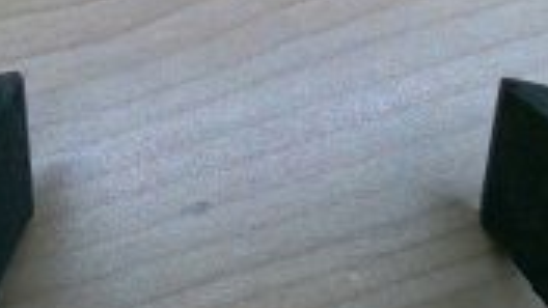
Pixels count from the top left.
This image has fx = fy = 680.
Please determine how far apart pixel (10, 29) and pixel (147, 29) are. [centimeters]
2.6 cm
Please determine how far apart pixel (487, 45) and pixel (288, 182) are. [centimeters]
4.8 cm
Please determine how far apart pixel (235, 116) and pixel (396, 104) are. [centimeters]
3.0 cm
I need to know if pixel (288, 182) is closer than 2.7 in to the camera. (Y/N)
N
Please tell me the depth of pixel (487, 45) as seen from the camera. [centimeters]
13.2 cm
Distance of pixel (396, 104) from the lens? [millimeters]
126 mm
